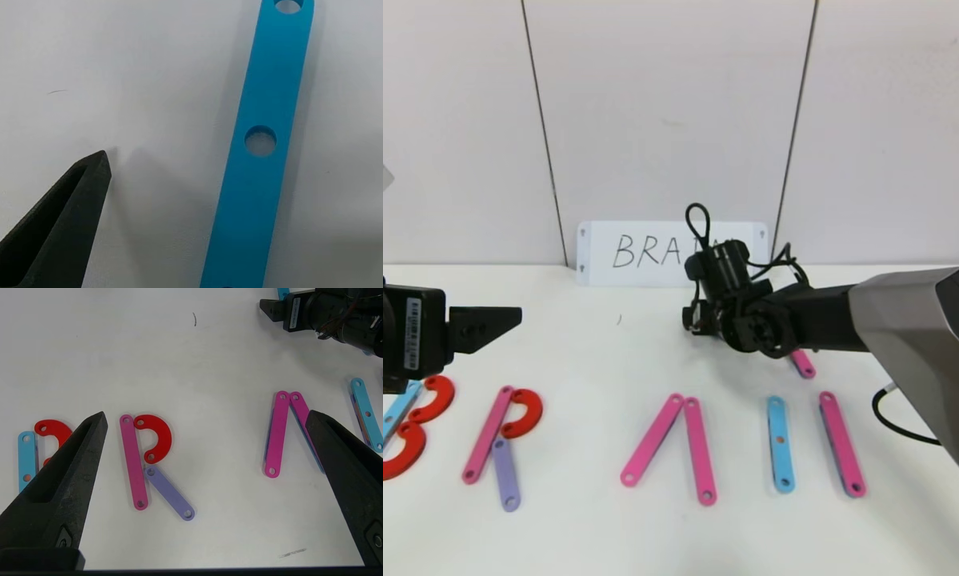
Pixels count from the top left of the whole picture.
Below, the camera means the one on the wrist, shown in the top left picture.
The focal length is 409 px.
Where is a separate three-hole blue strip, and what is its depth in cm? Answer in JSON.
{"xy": [238, 232], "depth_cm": 12.5}
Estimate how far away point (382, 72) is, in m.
0.148
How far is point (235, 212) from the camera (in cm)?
12.7
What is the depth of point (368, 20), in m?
0.154
